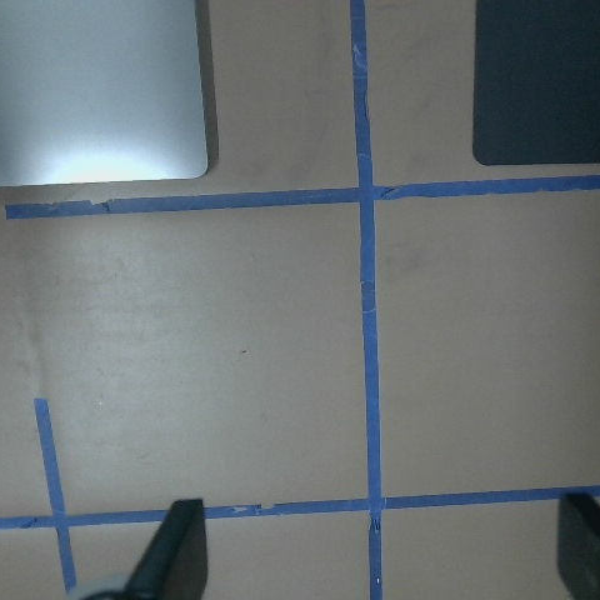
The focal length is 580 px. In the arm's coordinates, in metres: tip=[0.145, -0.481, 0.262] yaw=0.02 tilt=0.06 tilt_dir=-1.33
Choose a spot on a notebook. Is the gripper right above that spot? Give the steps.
Notebook: at (59, 101)
Where the gripper would land: (347, 324)
Error right in the image: about -0.190 m
Error up in the image: about 0.158 m
Image right, in the arm's axes = (cos(yaw), sin(yaw)) = (cos(0.02), sin(0.02)) = (1.000, 0.020)
Image up, in the arm's axes = (-sin(yaw), cos(yaw)) = (-0.020, 1.000)
Move = error right * image right + error up * image up = -0.190 * (1.000, 0.020) + 0.158 * (-0.020, 1.000) = (-0.193, 0.154) m
New position = tip + move = (0.145, -0.481) + (-0.193, 0.154) = (-0.048, -0.327) m
Distance to move = sqrt((-0.193)^2 + 0.154^2) = 0.247 m
Lined up (within 0.02 m)? 0.247 >= 0.02, so no
